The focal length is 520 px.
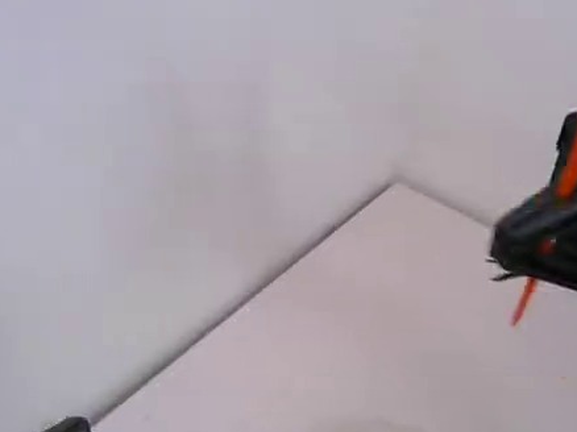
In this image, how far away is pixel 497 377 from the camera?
0.69 metres

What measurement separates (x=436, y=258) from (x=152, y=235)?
0.53m

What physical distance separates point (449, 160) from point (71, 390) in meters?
0.76

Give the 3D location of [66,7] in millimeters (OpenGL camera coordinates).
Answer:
(-153, 144, -386)

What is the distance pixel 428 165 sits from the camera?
1.04 m

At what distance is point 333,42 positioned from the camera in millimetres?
680

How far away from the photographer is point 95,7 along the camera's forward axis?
1.322 feet

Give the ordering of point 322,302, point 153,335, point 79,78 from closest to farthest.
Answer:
point 79,78 < point 153,335 < point 322,302

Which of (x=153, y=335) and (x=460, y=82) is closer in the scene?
(x=153, y=335)

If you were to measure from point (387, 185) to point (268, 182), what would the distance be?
1.412 ft

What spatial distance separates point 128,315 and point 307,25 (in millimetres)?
391

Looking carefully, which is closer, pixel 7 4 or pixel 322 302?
pixel 7 4

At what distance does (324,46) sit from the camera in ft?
2.19

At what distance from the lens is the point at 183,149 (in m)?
0.55

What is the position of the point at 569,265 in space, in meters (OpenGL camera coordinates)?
(0.105, -0.018, -0.180)

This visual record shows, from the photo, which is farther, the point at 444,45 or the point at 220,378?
the point at 444,45

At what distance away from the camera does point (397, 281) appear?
0.83 metres

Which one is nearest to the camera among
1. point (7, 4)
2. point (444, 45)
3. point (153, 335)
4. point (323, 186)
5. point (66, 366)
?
point (7, 4)

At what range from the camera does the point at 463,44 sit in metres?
0.89

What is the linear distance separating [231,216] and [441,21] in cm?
53.5

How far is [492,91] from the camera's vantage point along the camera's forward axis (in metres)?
0.89

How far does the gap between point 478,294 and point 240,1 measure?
1.918 feet

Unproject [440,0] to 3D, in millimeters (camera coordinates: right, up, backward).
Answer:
(260, 367, -879)
